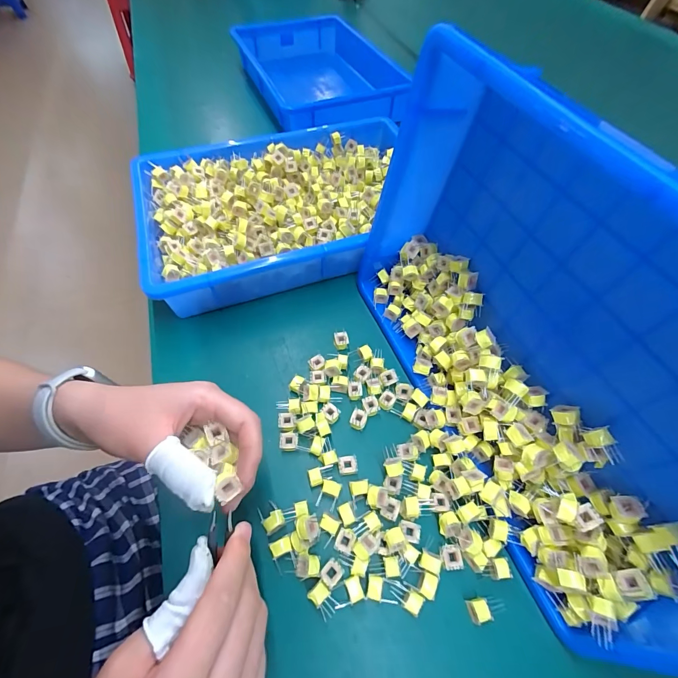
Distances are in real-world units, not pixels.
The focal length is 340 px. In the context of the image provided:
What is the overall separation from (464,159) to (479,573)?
33.6cm

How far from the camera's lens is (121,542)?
0.369m

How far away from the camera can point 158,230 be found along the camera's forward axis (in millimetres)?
401

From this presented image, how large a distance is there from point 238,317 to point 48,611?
0.309m

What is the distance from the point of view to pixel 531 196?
0.817ft

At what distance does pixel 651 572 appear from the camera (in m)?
0.217

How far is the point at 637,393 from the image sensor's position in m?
0.215

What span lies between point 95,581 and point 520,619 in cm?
36.3

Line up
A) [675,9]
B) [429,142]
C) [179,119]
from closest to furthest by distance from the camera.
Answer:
1. [429,142]
2. [179,119]
3. [675,9]

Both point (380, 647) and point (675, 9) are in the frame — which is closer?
point (380, 647)

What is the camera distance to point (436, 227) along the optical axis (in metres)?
0.347

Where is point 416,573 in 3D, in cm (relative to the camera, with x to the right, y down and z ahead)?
(5.9, 17.7, 25.9)

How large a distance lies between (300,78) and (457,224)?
66.4 cm

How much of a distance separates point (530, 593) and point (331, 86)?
85.2 cm

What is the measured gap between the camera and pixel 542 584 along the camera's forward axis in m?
0.252

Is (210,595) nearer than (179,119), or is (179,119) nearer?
(210,595)

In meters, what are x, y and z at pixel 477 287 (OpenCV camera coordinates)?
(0.127, -0.047, 0.311)

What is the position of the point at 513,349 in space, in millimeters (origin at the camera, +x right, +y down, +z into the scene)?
(149, 9, 290)

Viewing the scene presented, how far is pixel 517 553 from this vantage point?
263 mm

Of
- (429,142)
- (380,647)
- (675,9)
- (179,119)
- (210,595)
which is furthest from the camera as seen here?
(675,9)

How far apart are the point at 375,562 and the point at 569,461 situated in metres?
0.160

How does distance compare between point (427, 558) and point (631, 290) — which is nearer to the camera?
point (631, 290)

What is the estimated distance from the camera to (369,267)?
39.0 centimetres
